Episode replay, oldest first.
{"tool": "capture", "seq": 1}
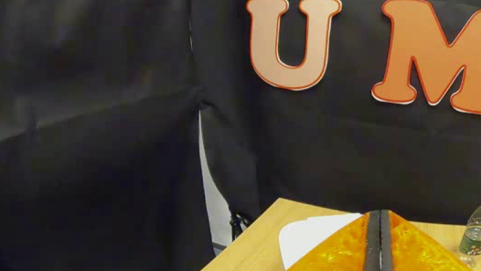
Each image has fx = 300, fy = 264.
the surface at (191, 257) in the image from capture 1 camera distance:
46.2 inches
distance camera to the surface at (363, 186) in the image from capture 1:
32.1 inches
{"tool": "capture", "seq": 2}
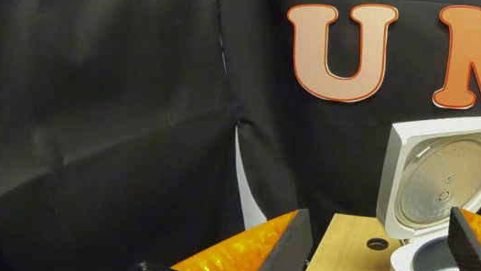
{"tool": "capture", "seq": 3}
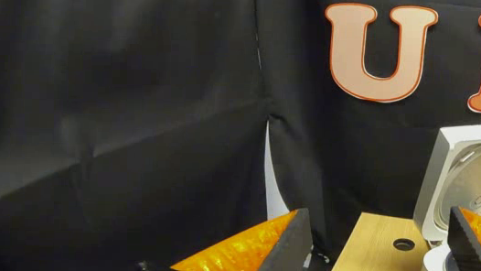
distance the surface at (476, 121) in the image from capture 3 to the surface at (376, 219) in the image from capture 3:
17.5 inches
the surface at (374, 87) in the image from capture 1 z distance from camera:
27.3 inches
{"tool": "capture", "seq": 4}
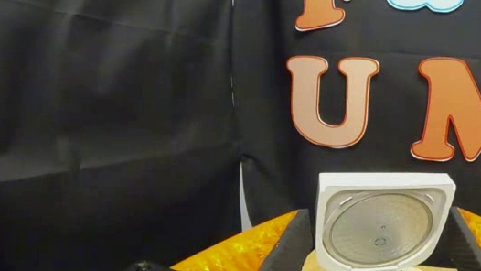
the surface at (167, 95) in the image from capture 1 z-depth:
38.2 inches
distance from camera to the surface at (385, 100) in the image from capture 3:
29.2 inches
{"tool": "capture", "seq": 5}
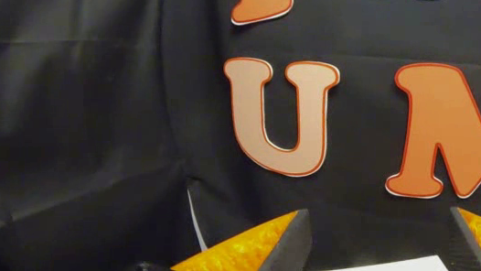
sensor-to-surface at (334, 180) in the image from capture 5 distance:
24.7 inches
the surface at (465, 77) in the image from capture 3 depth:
22.1 inches
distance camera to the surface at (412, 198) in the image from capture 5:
20.6 inches
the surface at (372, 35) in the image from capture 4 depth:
28.2 inches
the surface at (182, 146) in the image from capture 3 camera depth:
27.6 inches
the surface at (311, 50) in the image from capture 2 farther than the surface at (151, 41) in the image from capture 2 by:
4.5 inches
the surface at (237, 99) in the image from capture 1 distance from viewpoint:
41.4 inches
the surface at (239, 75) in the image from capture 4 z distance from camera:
42.7 inches
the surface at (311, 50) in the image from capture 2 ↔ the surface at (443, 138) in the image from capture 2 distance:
22.4 inches
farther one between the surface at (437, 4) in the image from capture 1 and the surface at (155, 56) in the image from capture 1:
the surface at (155, 56) in the image from capture 1
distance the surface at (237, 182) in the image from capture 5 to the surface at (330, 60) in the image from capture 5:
20.6 inches
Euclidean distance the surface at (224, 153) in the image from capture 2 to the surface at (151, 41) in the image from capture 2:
18.3 inches
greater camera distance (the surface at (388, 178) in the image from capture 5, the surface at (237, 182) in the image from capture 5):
the surface at (237, 182) in the image from capture 5
